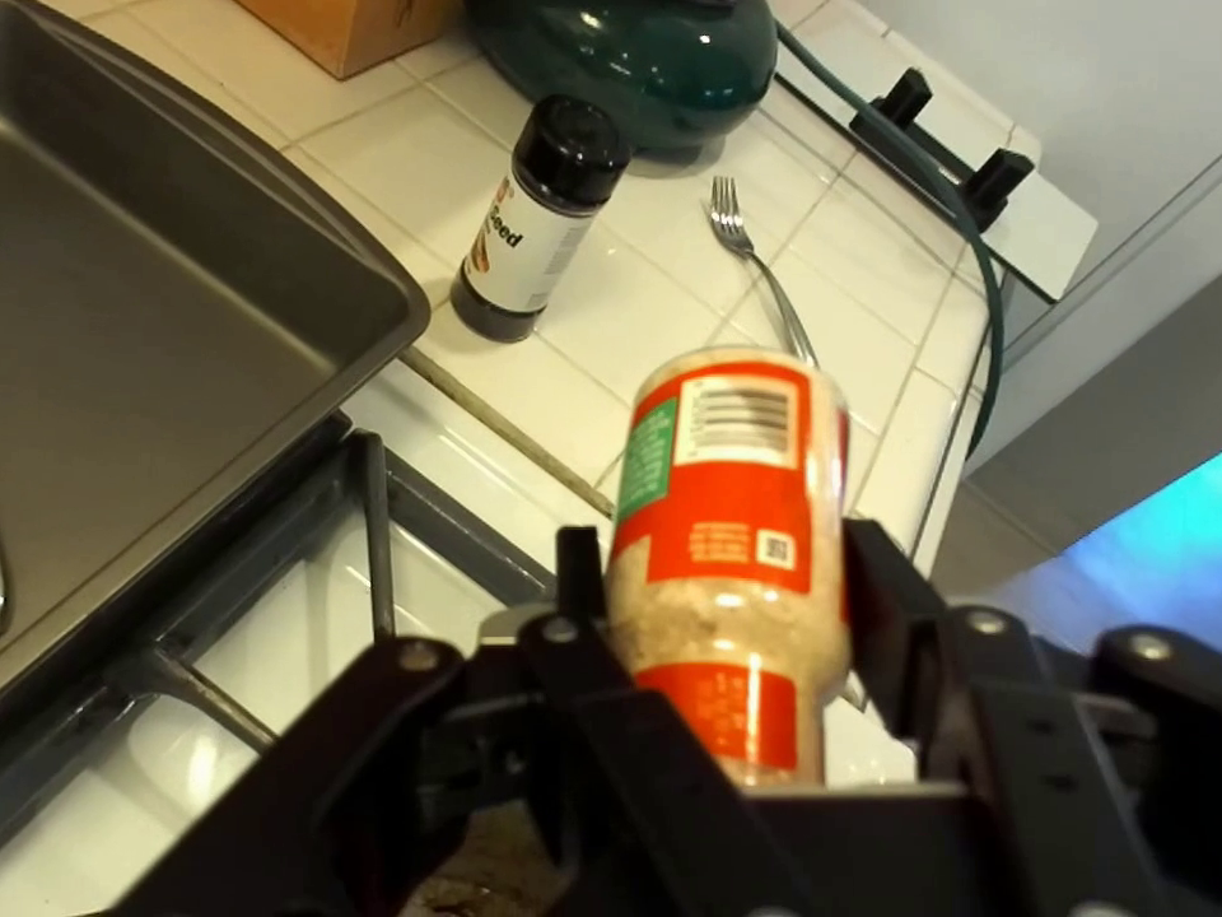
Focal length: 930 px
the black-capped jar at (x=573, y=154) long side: 11.4 cm
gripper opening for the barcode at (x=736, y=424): 2.0 cm
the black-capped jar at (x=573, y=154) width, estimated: 4.1 cm
